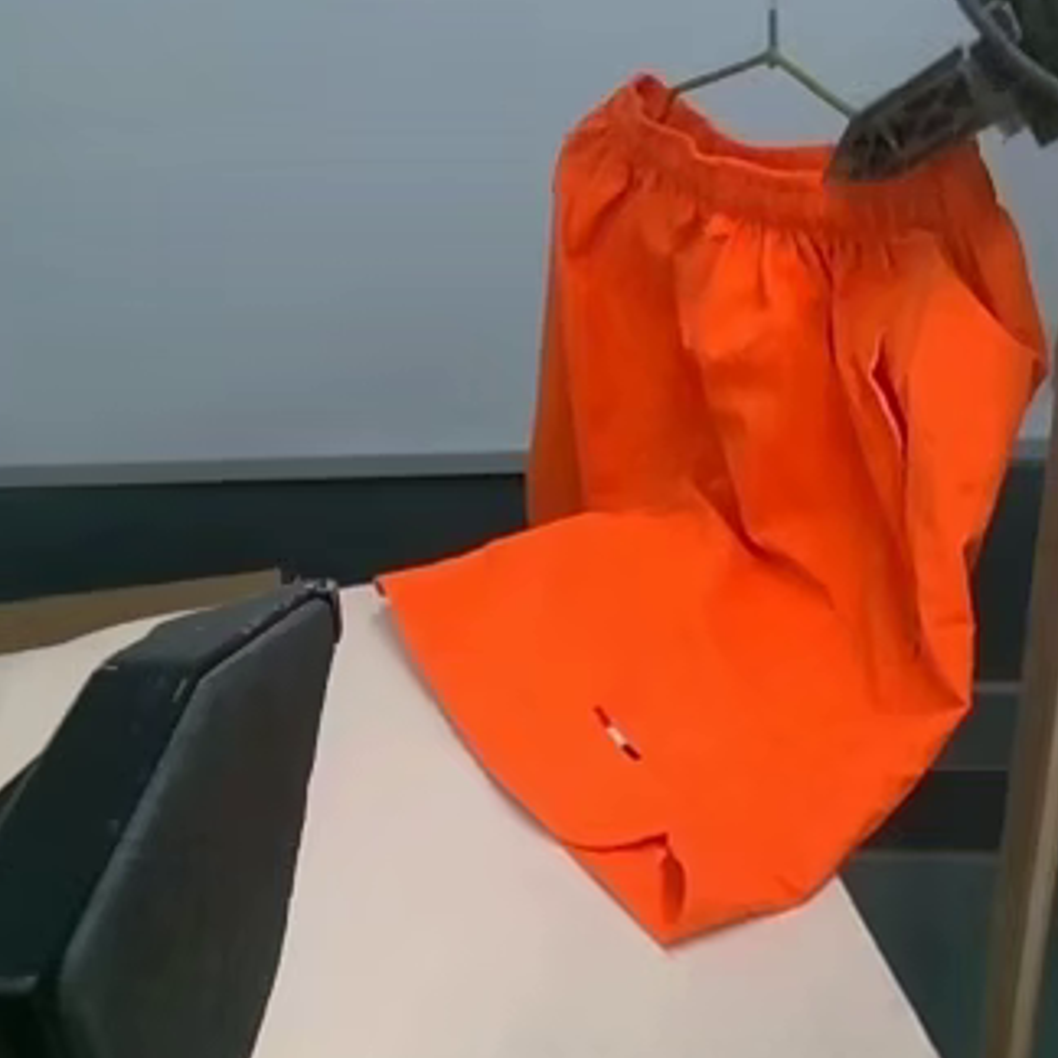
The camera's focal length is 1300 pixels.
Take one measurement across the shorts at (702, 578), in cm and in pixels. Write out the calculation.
Real size ≈ 29.3 cm
Edge pixels: (584, 864), (868, 182)
Size in the image = √((868 - 584)² + (864 - 182)²) = 739 px
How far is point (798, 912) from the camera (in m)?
0.429
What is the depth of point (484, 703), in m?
0.531
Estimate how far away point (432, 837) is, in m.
0.474
